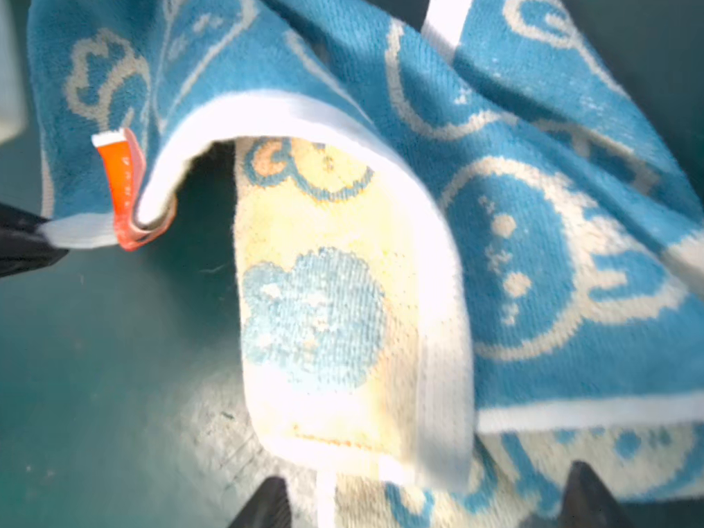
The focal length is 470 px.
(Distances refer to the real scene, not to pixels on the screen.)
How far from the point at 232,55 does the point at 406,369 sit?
0.088m

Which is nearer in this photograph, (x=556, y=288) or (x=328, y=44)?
(x=556, y=288)

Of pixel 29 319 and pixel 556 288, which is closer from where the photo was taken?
pixel 556 288

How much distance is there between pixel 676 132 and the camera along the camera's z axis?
133 mm

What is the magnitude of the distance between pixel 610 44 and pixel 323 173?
104mm

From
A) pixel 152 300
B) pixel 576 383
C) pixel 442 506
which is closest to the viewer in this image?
pixel 576 383

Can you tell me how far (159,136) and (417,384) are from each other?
103 mm

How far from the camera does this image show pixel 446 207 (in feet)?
0.421

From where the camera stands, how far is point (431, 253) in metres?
0.114

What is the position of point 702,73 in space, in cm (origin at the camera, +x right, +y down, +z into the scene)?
(11.0, -5.6, 13.2)

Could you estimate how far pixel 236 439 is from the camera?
18.1cm

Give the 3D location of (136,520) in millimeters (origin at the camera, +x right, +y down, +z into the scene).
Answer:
(-80, 91, 194)

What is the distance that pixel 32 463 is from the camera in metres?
0.216

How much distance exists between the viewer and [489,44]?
0.463 feet

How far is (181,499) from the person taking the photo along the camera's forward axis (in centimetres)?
18.8

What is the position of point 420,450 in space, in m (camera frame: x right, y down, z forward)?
(0.019, 0.045, 0.121)

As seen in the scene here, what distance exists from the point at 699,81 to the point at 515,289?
3.55 inches

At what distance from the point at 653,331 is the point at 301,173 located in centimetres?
9.7

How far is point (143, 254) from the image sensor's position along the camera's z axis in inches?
8.04

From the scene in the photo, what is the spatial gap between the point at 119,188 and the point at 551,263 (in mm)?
136

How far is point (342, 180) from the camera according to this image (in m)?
0.127

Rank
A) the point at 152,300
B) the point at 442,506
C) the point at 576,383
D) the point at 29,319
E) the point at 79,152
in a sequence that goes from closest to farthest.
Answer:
the point at 576,383, the point at 442,506, the point at 79,152, the point at 152,300, the point at 29,319
